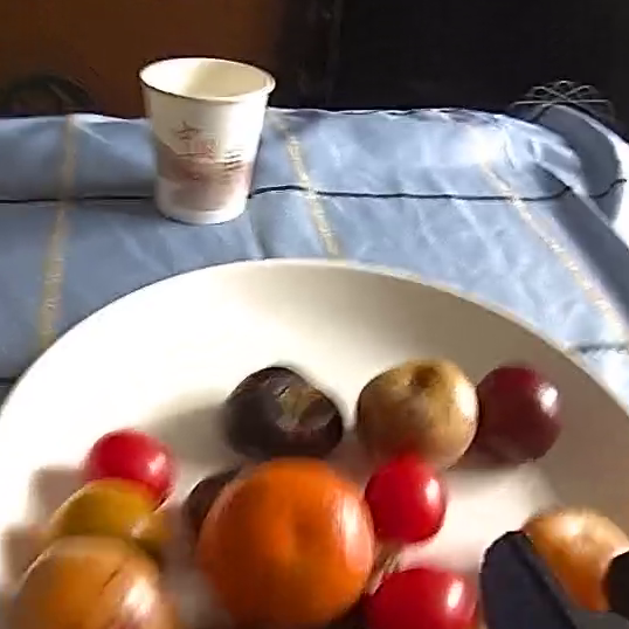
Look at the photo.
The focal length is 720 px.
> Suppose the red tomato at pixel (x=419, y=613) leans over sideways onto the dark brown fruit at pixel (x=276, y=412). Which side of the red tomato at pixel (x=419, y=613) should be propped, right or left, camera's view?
Left
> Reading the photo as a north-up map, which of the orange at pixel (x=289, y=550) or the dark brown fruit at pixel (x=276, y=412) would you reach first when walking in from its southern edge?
The orange
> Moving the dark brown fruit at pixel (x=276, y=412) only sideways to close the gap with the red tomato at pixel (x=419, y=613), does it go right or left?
Right
